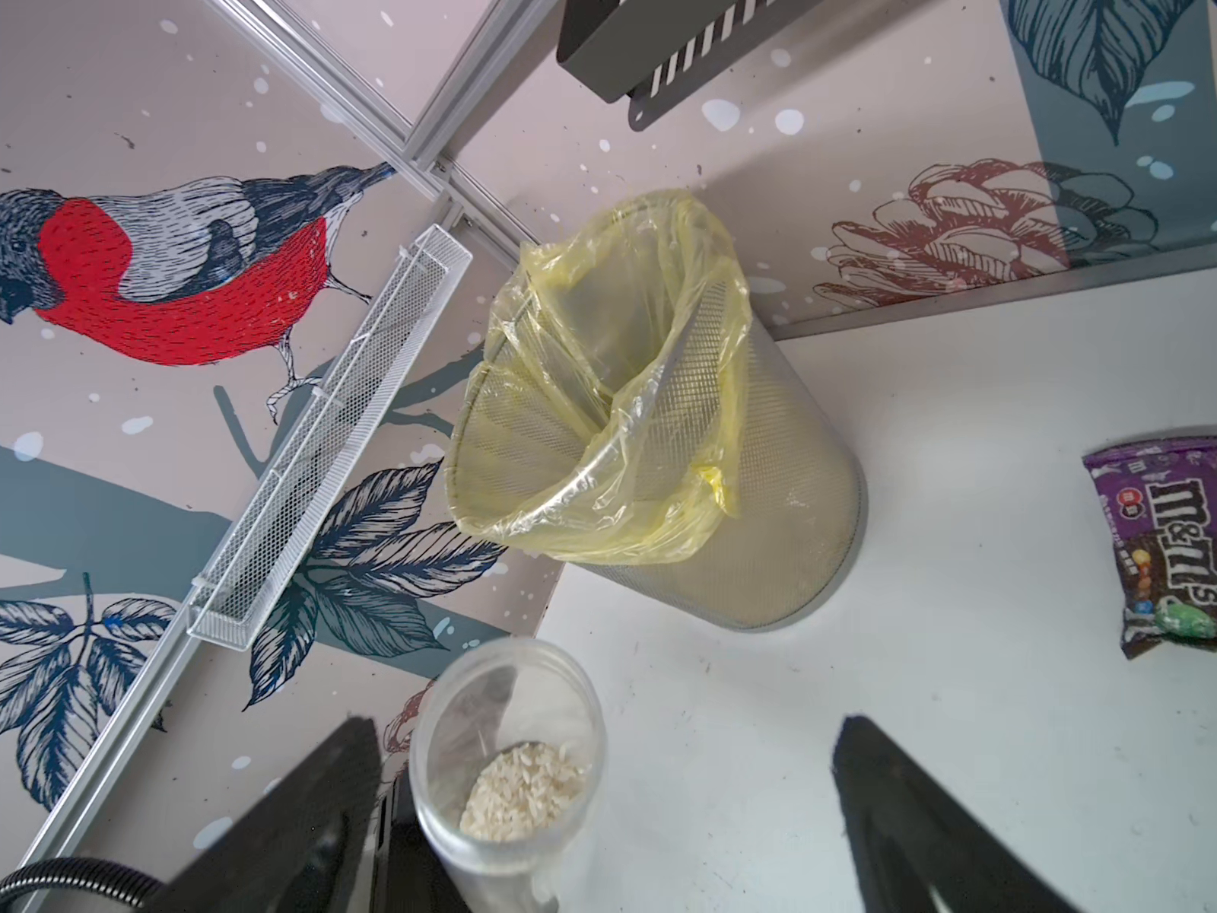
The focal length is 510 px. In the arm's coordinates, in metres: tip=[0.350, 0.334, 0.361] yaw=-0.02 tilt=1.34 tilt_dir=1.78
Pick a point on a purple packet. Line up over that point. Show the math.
Purple packet: pixel (1160, 486)
Where the gripper would land: (1063, 910)
Gap right in the image ~ 0.148 m
Gap up in the image ~ 0.172 m
Image right, in the arm's axes = (cos(yaw), sin(yaw)) = (cos(-0.02), sin(-0.02)) = (1.000, -0.020)
Image up, in the arm's axes = (-sin(yaw), cos(yaw)) = (0.020, 1.000)
Move = gap right * image right + gap up * image up = 0.148 * (1.000, -0.020) + 0.172 * (0.020, 1.000) = (0.151, 0.169) m
New position = tip + move = (0.350, 0.334) + (0.151, 0.169) = (0.501, 0.503) m
Distance to move = sqrt(0.151**2 + 0.169**2) = 0.227 m
Lined up before the move (within 0.02 m)? 0.227 >= 0.02, so no
